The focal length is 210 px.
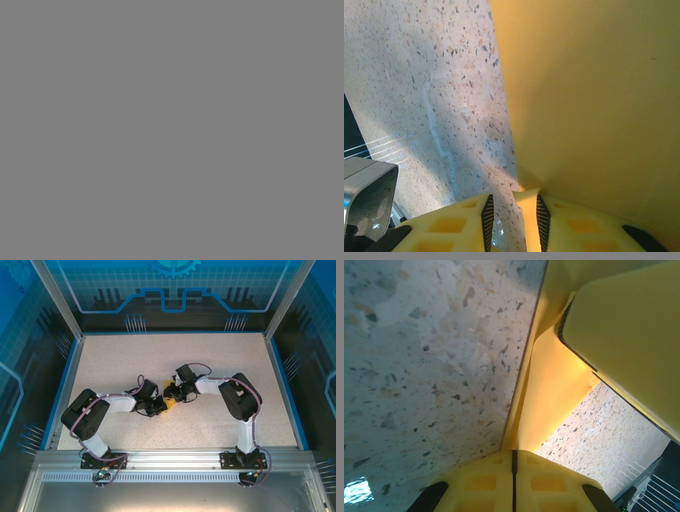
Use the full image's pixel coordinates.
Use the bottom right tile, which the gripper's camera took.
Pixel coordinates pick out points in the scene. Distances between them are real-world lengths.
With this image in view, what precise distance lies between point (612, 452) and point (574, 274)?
0.197 meters

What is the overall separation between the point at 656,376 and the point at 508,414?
0.055 metres

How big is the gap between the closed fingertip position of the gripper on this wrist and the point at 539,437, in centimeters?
1.9

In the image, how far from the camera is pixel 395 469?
2.42 inches

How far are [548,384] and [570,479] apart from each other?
0.040 m

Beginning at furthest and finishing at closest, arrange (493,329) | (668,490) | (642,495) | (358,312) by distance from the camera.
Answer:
(642,495), (668,490), (493,329), (358,312)

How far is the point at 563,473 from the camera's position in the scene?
2.68 inches

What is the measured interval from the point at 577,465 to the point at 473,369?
0.136 meters

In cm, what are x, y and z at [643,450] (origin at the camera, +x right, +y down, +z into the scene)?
(21.9, 10.7, 33.5)

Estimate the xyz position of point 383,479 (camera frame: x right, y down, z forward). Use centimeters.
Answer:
(-3.8, 2.8, 6.0)

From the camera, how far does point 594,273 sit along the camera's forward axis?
76mm

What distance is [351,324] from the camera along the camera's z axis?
4.1 centimetres

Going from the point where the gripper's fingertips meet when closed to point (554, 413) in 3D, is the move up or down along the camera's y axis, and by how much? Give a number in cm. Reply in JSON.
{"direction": "up", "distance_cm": 2.0}

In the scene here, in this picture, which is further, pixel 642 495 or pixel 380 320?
pixel 642 495

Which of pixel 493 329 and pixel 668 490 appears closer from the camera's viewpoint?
pixel 493 329

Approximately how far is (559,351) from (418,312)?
5.6 cm

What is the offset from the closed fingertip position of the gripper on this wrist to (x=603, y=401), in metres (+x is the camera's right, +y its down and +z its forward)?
(0.061, -0.024, 0.045)

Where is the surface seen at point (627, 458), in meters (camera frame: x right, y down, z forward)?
(0.158, 0.099, 0.276)

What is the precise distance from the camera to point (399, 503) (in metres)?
0.068

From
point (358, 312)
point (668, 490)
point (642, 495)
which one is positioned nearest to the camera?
point (358, 312)

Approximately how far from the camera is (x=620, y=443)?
218 millimetres

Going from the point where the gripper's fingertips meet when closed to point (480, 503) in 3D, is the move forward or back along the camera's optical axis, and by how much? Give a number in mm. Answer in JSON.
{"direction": "back", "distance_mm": 35}

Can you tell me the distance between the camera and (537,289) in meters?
0.065

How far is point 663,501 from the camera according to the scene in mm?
582

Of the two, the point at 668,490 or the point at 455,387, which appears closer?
the point at 455,387

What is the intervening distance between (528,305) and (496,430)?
48 mm

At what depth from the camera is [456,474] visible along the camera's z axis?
6.7cm
